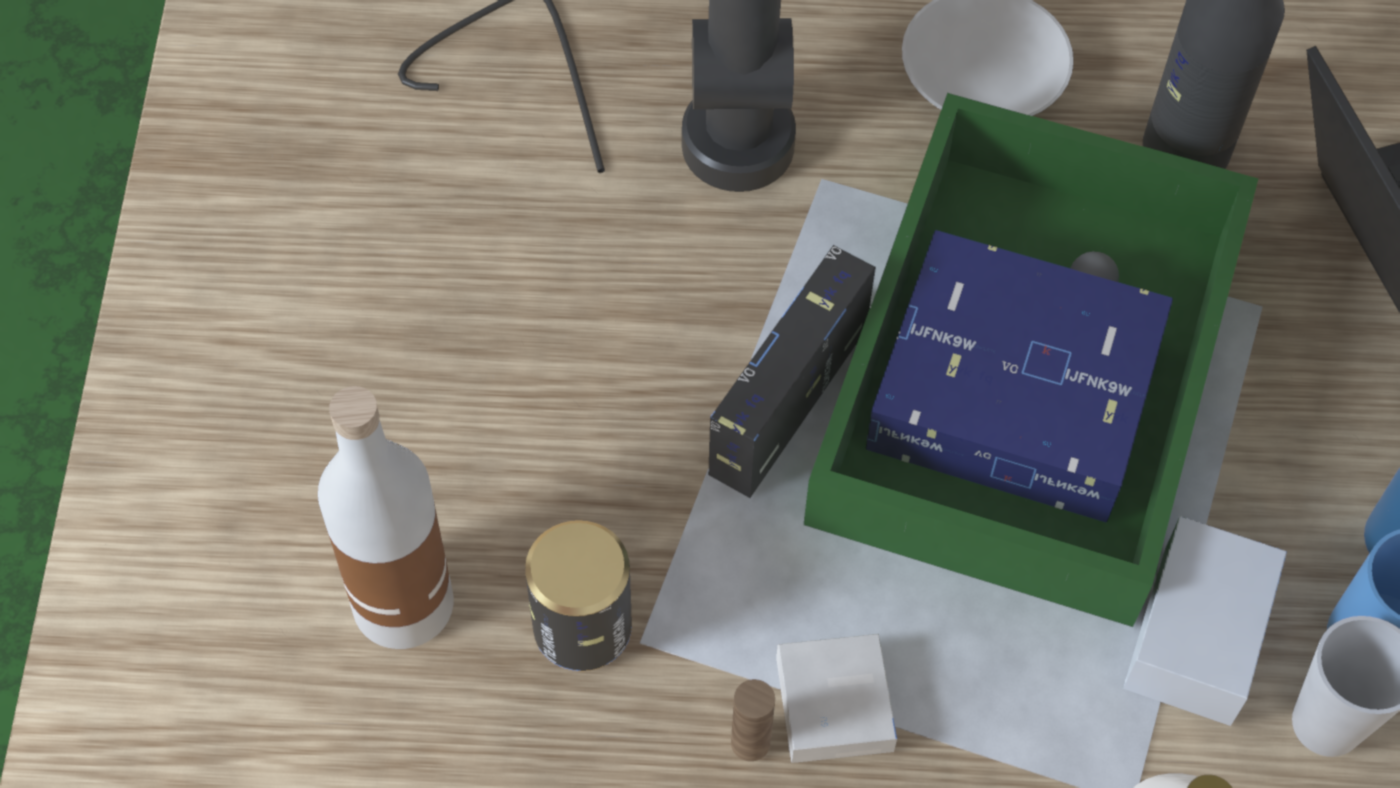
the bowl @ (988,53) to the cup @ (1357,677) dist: 0.64 metres
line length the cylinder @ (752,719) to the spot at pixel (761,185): 0.51 metres
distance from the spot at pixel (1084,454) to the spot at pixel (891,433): 0.15 metres
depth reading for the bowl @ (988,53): 1.91 metres
